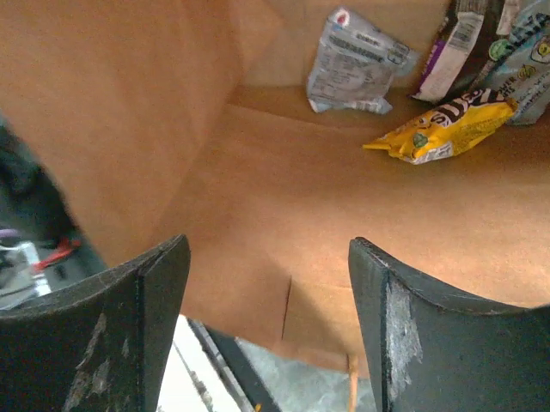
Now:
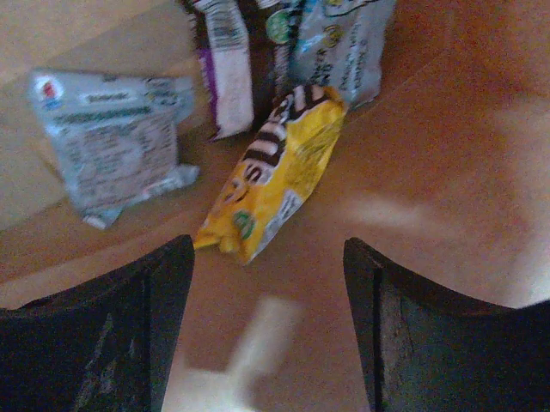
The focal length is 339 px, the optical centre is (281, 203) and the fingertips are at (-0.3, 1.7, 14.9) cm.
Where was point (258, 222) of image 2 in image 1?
[428, 144]
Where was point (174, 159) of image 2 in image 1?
[384, 93]
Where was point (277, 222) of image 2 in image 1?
[434, 153]
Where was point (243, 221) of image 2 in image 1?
[420, 139]
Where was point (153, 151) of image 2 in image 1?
[372, 83]
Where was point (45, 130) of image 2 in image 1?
[319, 40]
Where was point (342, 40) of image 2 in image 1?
[532, 77]
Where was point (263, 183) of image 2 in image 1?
[443, 126]
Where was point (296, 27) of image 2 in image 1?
[506, 55]
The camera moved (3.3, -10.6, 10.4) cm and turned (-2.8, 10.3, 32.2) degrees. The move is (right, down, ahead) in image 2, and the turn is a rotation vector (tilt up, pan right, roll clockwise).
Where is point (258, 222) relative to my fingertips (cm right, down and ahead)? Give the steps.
Match in image 1: (428, 144)
Lens distortion: small
Corrected for the turn = (428, 144) rotated by (2.8, -10.3, -32.2) degrees = (309, 80)
Shift in y = 80 - 222 = -142 px
Pixels from centre = 80 - 203 = -123 px
Depth = (focal length * move down - pixels from centre * move ahead) / shift = (339 * (-10.6) - (-123) * 10.4) / (-142) = (-3593.4 - (-1279.2)) / (-142) = -2314.2 / (-142) = 16.3 cm
Right of the camera = (x - centre x) * depth / focal length = (258 - 281) * 16.3 / 339 = -1.1 cm
Down from the camera = (y - centre y) * depth / focal length = (222 - 203) * 16.3 / 339 = 0.9 cm
Offset = (right, down, depth) - fingertips = (-1.1, 0.9, 16.3) - (-0.3, 1.7, 14.9) = (-0.8, -0.8, 1.4) cm
Between the fingers? maybe
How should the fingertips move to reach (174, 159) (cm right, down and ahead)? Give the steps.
Match in image 1: (384, 93)
Lens distortion: small
Corrected for the turn = (384, 93) rotated by (2.8, -10.3, -32.2) degrees = (247, 56)
Shift in y = 56 - 159 = -103 px
Pixels from centre = 56 - 203 = -147 px
Depth = (focal length * move down - pixels from centre * move ahead) / shift = (339 * (-10.6) - (-147) * 10.4) / (-103) = (-3593.4 - (-1528.8)) / (-103) = -2064.6 / (-103) = 20.0 cm
Right of the camera = (x - centre x) * depth / focal length = (174 - 281) * 20.0 / 339 = -6.3 cm
Down from the camera = (y - centre y) * depth / focal length = (159 - 203) * 20.0 / 339 = -2.6 cm
Offset = (right, down, depth) - fingertips = (-6.3, -2.6, 20.0) - (-0.3, 1.7, 14.9) = (-6.0, -4.3, 5.1) cm
Between the fingers? no
